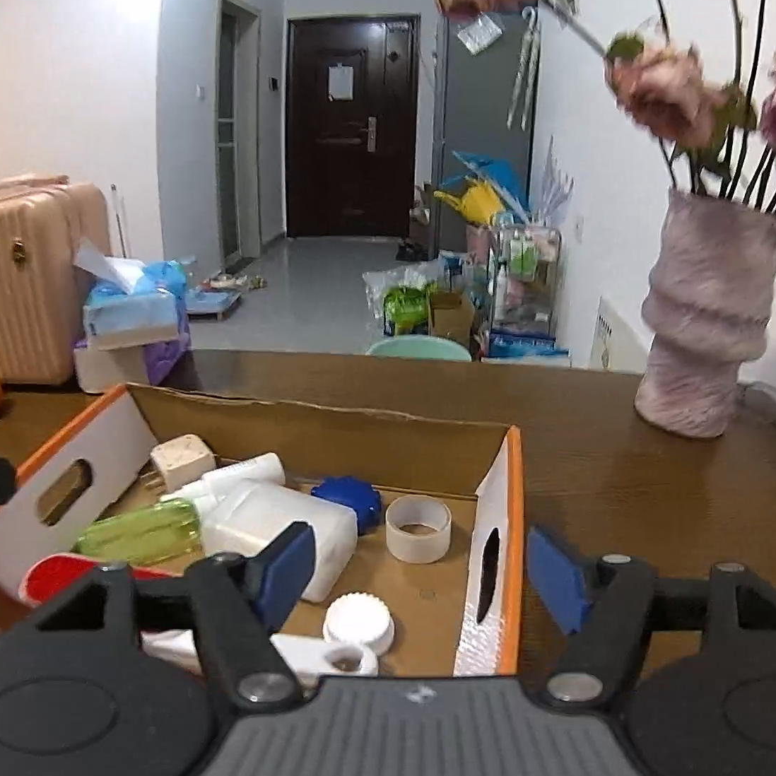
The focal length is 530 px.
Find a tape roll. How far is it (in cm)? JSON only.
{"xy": [420, 526], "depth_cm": 35.5}
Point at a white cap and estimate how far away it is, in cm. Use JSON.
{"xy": [360, 620], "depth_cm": 27.8}
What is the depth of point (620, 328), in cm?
127.6
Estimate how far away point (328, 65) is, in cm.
383.9
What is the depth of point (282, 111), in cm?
403.0
